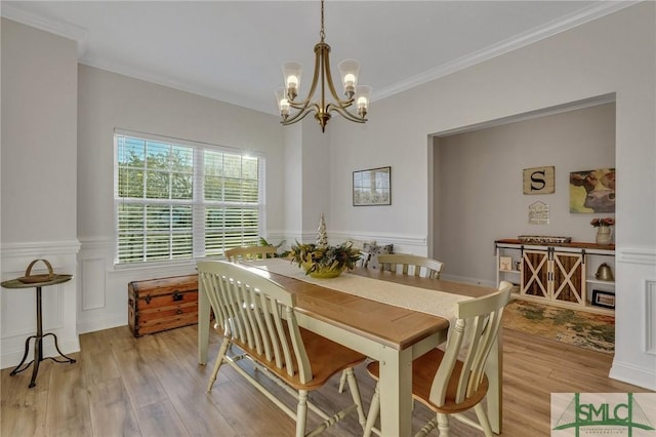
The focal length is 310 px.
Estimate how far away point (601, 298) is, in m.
3.861
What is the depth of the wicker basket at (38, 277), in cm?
242.2
